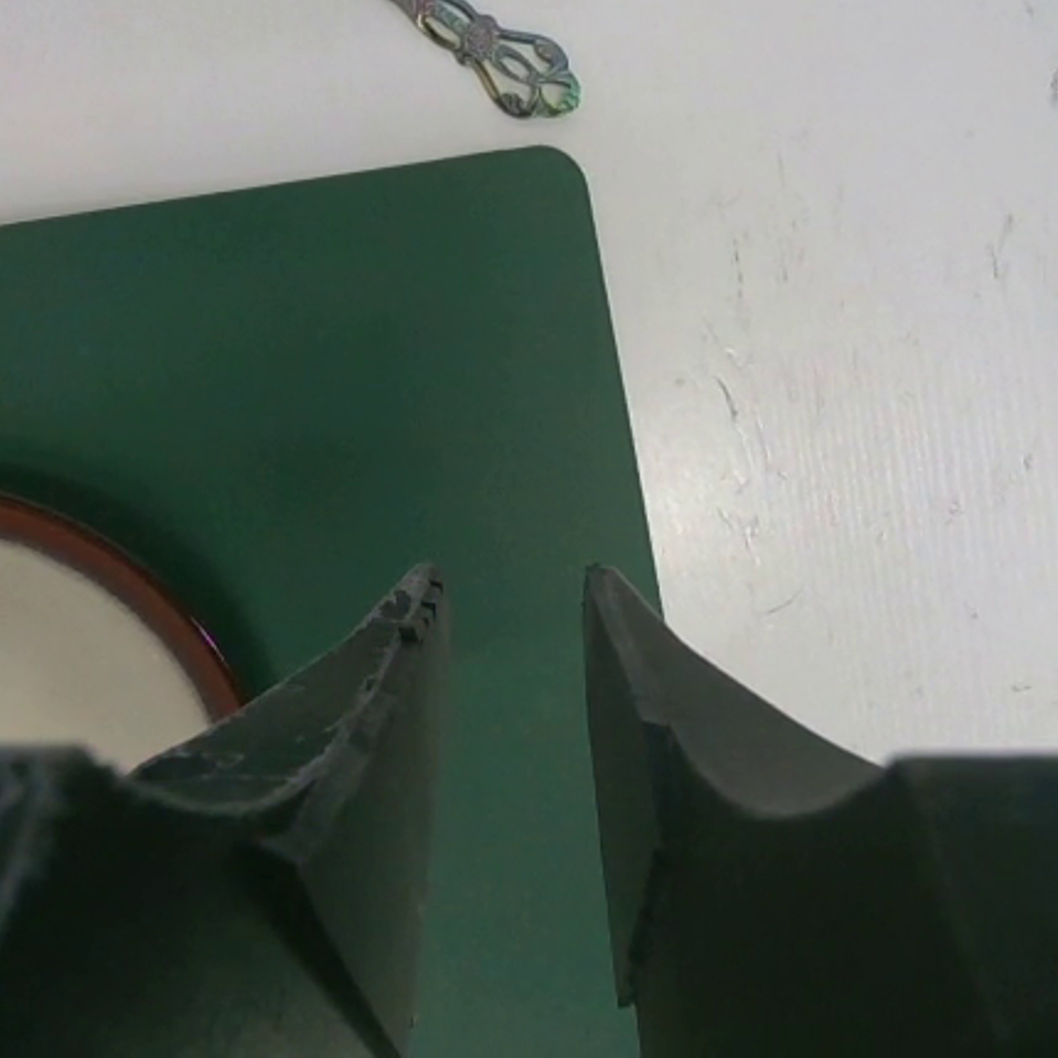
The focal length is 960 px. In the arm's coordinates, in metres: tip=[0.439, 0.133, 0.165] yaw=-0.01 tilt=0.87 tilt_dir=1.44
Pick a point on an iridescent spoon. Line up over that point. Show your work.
Iridescent spoon: pixel (525, 72)
Where the gripper would land: (457, 522)
Gap right in the image ≈ 0.021 m
Gap up in the image ≈ 0.135 m
Image right, in the arm's axes = (cos(yaw), sin(yaw)) = (cos(-0.01), sin(-0.01)) = (1.000, -0.010)
Image up, in the arm's axes = (-sin(yaw), cos(yaw)) = (0.010, 1.000)
Move = gap right × image right + gap up × image up = 0.021 × (1.000, -0.010) + 0.135 × (0.010, 1.000) = (0.022, 0.135) m
New position = tip + move = (0.439, 0.133) + (0.022, 0.135) = (0.461, 0.268) m
Length of the move = √(0.022² + 0.135²) = 0.137 m
Lined up to begin with (within 0.02 m)? 0.137 ≥ 0.02, so no
